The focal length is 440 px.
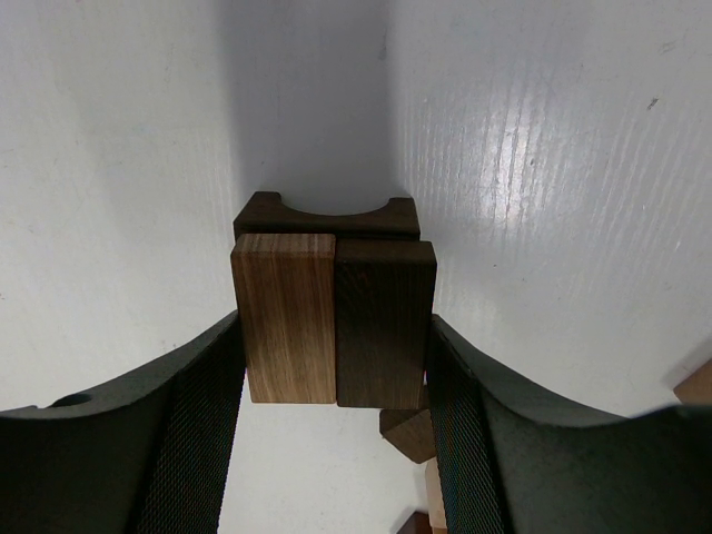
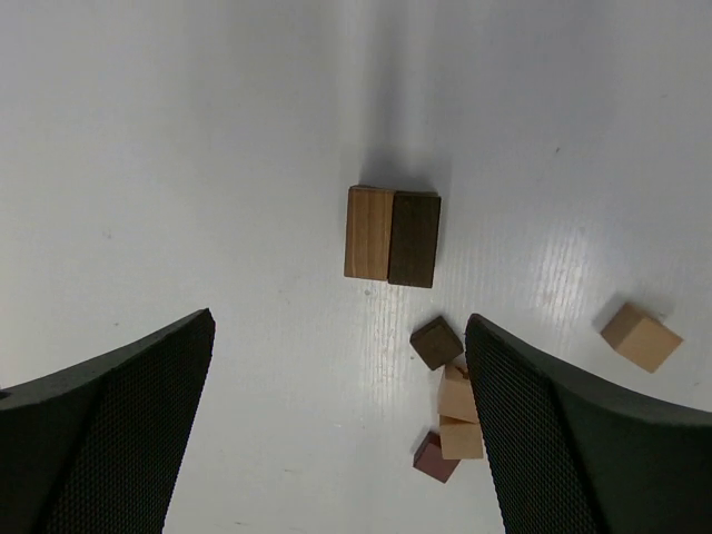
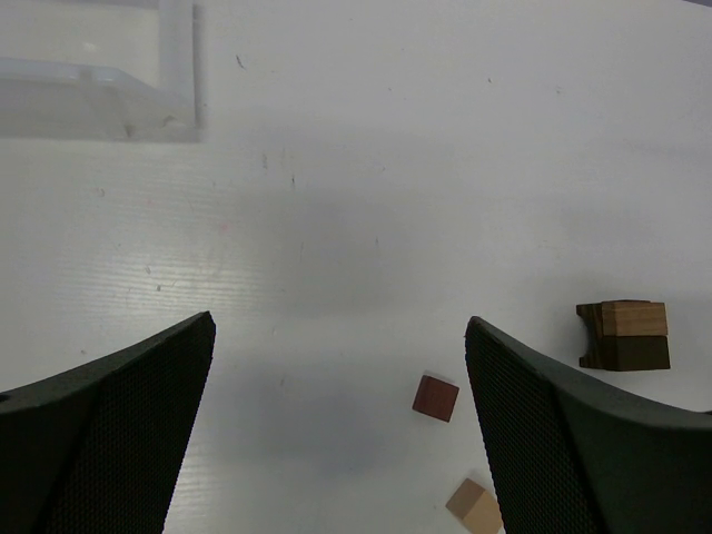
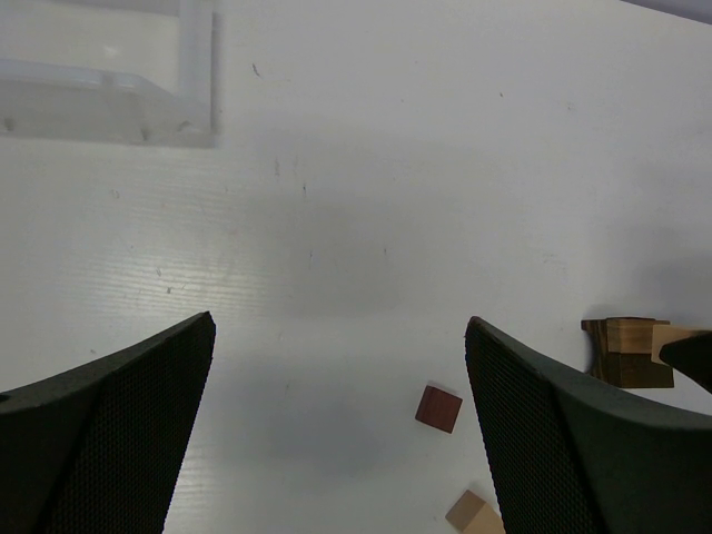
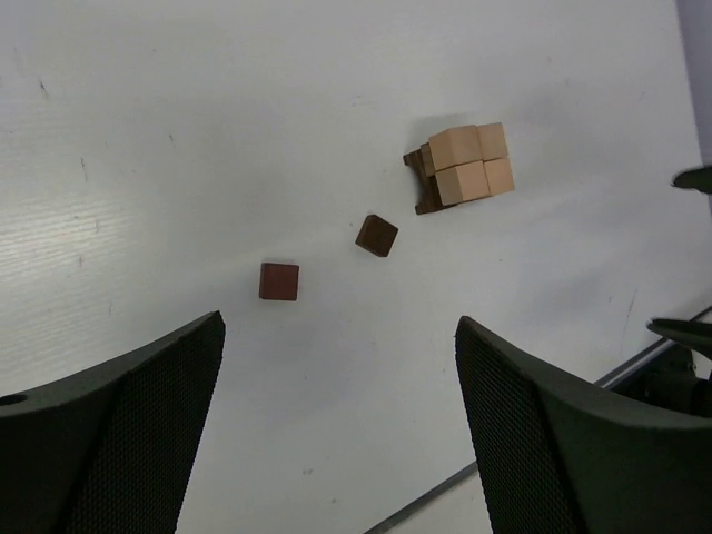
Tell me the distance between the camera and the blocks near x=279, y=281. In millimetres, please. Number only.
356
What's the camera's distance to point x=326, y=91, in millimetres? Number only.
388
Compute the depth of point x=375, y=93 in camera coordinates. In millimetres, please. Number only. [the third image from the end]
389
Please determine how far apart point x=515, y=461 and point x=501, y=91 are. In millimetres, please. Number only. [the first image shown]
117
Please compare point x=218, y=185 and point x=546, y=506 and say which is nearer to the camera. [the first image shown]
point x=546, y=506
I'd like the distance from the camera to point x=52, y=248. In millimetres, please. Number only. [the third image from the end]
306
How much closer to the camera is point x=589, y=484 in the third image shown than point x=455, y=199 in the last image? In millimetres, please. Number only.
301
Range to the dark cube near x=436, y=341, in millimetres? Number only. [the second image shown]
325
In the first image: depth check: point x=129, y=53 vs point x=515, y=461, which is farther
point x=129, y=53
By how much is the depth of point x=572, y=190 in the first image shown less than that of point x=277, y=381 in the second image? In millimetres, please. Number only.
222
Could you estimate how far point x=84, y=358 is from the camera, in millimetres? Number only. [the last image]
308
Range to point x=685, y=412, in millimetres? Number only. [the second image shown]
73
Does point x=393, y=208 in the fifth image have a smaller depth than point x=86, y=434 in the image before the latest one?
No.
